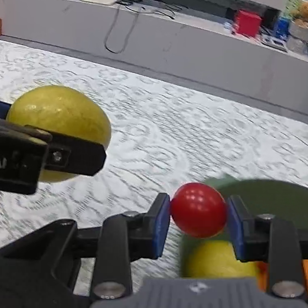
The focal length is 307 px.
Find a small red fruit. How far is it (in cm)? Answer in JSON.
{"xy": [198, 209], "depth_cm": 13.4}
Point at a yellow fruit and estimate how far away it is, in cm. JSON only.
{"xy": [218, 258], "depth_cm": 22.5}
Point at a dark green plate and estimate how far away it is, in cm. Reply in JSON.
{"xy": [290, 205], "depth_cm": 29.6}
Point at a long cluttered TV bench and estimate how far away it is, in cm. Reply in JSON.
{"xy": [163, 35], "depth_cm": 156.0}
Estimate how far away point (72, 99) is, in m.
0.16
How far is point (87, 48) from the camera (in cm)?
163.9
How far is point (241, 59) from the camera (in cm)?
157.3
